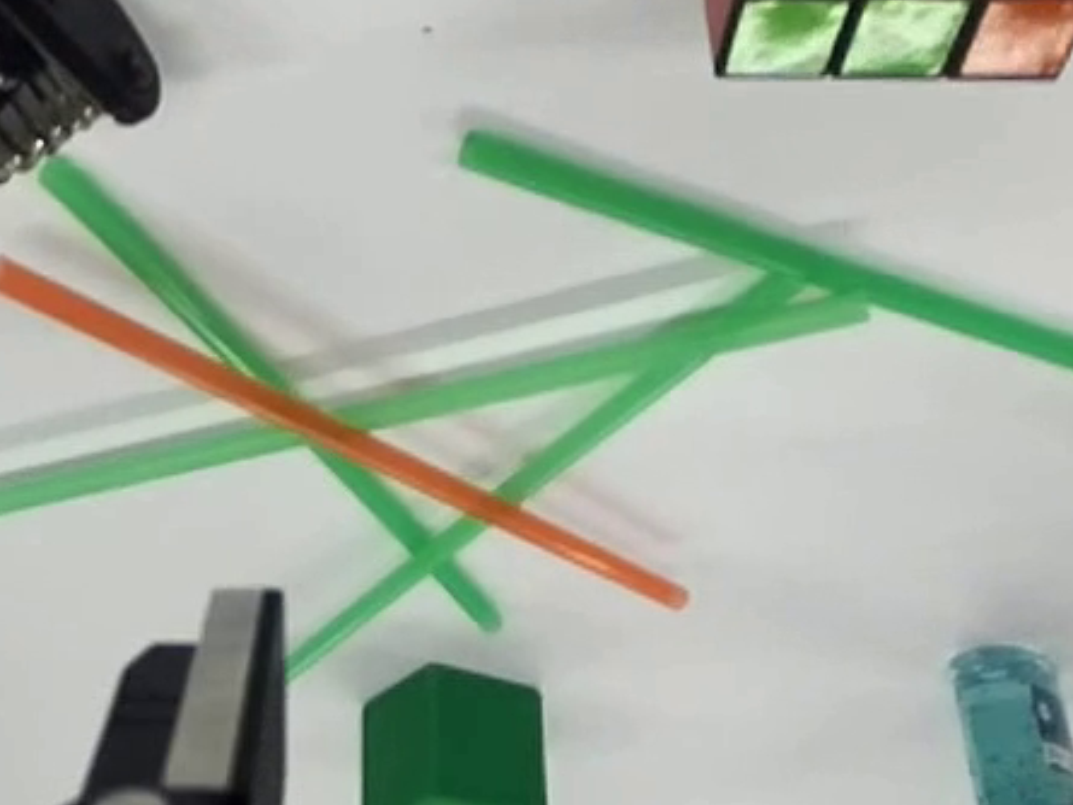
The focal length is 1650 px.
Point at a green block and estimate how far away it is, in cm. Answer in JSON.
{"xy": [449, 731], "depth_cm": 57.1}
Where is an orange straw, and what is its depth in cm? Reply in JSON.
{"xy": [8, 278], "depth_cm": 34.6}
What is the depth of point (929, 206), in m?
0.36
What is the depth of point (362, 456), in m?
0.42
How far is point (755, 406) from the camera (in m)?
0.43
